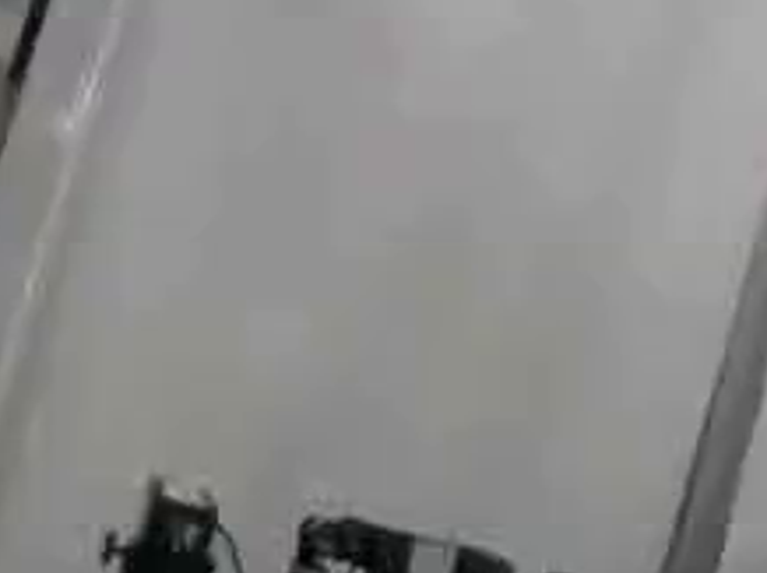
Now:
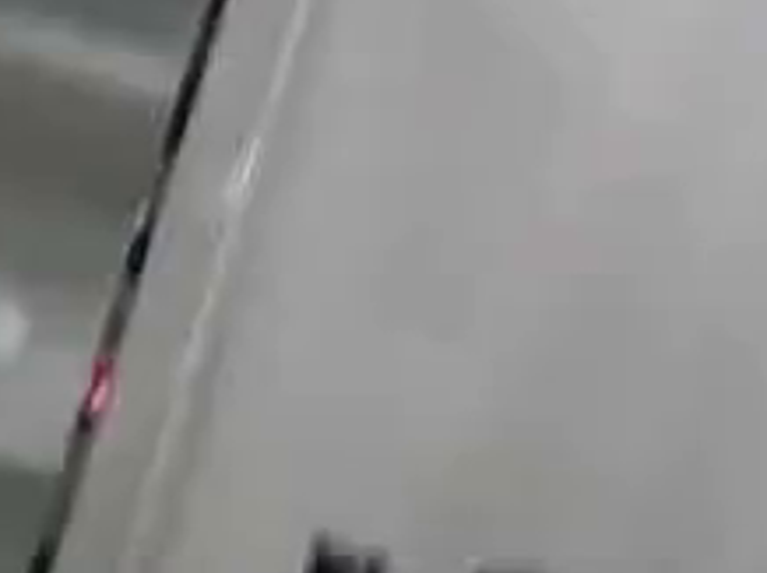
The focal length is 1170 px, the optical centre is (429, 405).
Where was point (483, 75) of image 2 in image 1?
[317, 26]
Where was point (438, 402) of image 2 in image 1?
[270, 346]
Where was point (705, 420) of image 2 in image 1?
[525, 364]
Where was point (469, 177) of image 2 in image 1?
[302, 127]
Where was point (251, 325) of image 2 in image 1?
[84, 268]
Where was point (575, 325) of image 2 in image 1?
[403, 273]
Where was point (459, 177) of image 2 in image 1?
[292, 126]
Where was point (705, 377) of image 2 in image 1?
[525, 324]
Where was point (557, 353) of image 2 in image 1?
[386, 299]
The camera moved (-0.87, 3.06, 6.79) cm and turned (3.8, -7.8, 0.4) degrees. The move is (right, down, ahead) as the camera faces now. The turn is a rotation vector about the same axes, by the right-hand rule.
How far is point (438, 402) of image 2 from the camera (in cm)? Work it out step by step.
In image 1: (270, 346)
Lens distortion: small
Without the rotation = (270, 346) rotated by (-3.8, 7.8, -0.4) degrees = (430, 424)
Disparity in y = 424 − 402 = 22 px
Pixels from centre = 424 − 405 = 19 px
Depth = (focal length × move down − pixels from centre × move ahead) ÷ disparity = (1170 × 3.06 − 19 × 6.79) ÷ 22 = (3580.2 − 129.01) ÷ 22 = 3451.19 ÷ 22 = 156.9 cm
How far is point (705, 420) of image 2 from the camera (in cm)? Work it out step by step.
In image 1: (525, 364)
Lens distortion: small
Without the rotation = (525, 364) rotated by (-3.8, 7.8, -0.4) degrees = (688, 440)
Disparity in y = 440 − 420 = 20 px
Pixels from centre = 440 − 405 = 35 px
Depth = (focal length × move down − pixels from centre × move ahead) ÷ disparity = (1170 × 3.06 − 35 × 6.79) ÷ 20 = (3580.2 − 237.65) ÷ 20 = 3342.55 ÷ 20 = 167.1 cm
